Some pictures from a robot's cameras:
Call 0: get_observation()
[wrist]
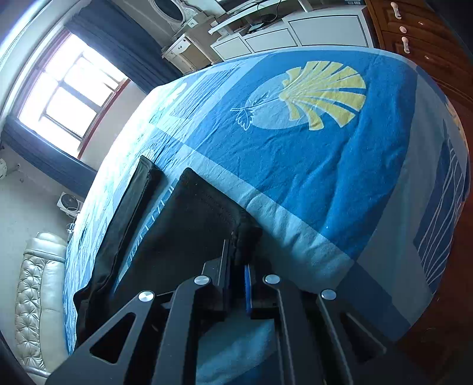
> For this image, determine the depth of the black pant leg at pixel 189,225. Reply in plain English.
The black pant leg at pixel 189,225 sits about 14.9 cm away.
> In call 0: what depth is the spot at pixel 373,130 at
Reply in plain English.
Looks like 9.3 cm.
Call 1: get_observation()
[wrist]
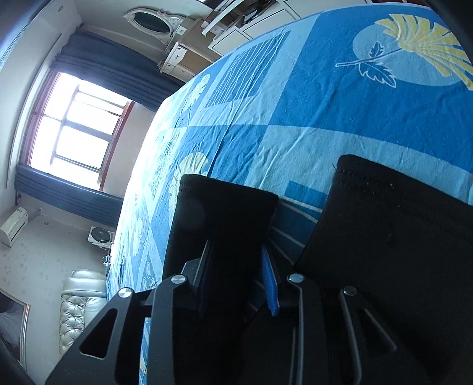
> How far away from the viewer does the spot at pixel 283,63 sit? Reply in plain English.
Estimated at 15.9 cm.
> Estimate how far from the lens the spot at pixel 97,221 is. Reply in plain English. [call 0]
I'd say 47.1 cm.
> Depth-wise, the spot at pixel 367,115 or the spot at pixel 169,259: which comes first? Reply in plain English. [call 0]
The spot at pixel 367,115 is closer to the camera.
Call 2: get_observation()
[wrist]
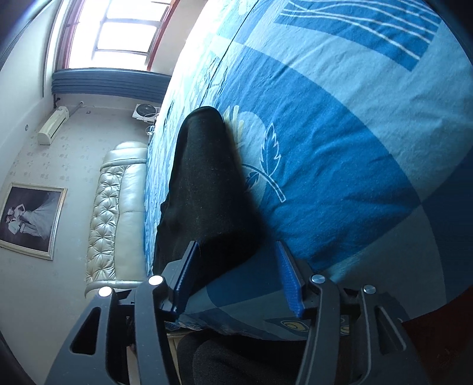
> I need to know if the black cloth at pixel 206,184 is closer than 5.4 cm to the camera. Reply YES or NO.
NO
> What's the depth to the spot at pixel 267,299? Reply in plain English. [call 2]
It's about 13.1 cm away.
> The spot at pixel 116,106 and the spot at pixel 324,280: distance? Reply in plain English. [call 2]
My estimate is 353.1 cm.
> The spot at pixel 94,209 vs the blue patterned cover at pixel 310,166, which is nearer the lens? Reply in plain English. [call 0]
It's the blue patterned cover at pixel 310,166.
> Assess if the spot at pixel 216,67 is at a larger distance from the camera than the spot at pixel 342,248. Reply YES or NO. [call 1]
YES
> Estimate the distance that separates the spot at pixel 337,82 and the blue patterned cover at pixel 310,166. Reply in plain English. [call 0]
Around 10.2 cm, point to point.
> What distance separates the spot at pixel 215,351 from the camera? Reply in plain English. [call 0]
9.5 cm, roughly.
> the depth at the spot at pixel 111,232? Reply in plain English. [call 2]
Around 118.6 cm.
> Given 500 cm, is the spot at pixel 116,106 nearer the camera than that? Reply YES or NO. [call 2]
YES
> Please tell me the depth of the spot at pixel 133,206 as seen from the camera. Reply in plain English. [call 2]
I'd say 136.4 cm.
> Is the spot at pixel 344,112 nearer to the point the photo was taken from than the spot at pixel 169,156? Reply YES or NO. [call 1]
YES
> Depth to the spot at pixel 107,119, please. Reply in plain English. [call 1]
It's 213.3 cm away.
